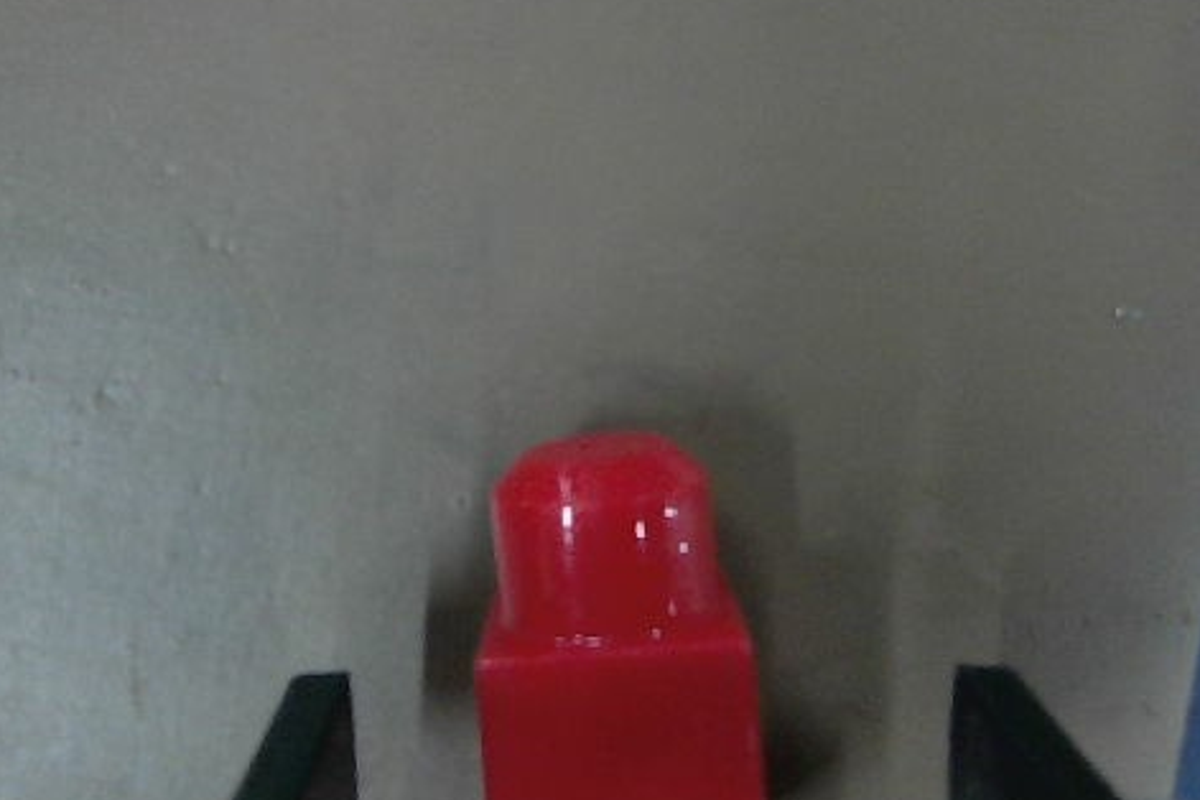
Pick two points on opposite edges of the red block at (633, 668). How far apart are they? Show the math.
True size ≈ 3.1 cm
Edges: (476, 678), (753, 662)
Size in pixels = √((753 - 476)² + (678 - 662)²) = 277 px
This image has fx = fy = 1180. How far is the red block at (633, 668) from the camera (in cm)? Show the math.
Depth = focal length × true size / size in pixels = 1180 × 3.1 / 277 = 13.2 cm
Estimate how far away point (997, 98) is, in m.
0.157
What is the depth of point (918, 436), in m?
0.159
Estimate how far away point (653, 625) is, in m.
0.135
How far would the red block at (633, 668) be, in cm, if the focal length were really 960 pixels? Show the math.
Depth = focal length × true size / size in pixels = 960 × 3.1 / 277 = 10.7 cm
